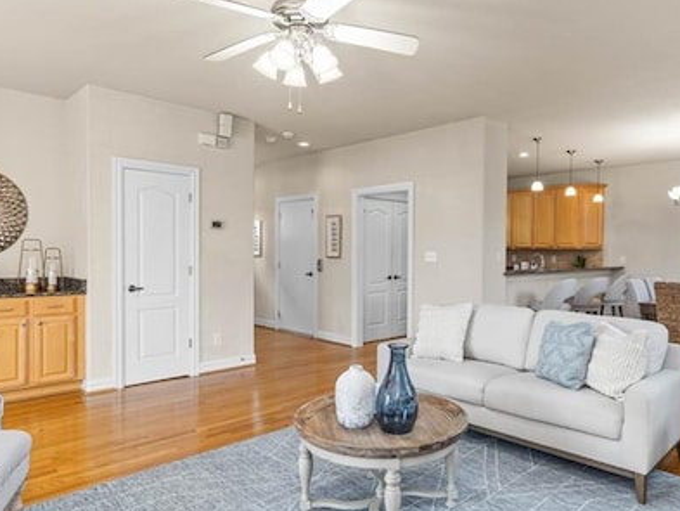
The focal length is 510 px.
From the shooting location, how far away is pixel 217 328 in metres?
5.41

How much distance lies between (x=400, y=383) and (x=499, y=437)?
1221 mm

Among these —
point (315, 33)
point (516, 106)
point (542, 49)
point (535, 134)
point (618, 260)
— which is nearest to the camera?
point (315, 33)

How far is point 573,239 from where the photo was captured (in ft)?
25.6

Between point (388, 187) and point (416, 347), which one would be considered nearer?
point (416, 347)

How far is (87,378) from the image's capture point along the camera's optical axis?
15.4ft

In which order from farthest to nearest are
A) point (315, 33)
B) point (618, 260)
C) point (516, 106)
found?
point (618, 260) > point (516, 106) > point (315, 33)

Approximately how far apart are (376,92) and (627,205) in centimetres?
536

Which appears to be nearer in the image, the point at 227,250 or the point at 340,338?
the point at 227,250

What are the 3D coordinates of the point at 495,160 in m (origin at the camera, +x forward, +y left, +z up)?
(5.26, -1.67, 1.01)

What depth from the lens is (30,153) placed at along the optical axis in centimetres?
499

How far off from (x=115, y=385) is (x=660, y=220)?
293 inches

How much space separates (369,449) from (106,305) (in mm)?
3433

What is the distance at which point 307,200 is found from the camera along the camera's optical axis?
289 inches

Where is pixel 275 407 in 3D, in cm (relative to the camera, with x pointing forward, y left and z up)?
(415, 49, -121)

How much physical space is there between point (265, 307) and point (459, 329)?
515 centimetres

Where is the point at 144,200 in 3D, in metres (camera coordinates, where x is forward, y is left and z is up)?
(4.93, 1.78, 0.52)

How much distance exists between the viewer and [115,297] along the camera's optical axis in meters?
4.78

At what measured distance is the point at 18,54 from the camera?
390cm

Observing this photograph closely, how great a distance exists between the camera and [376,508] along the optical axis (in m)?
2.40

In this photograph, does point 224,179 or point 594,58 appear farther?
point 224,179

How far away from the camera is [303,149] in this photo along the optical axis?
7.08m

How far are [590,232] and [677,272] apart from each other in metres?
1.36
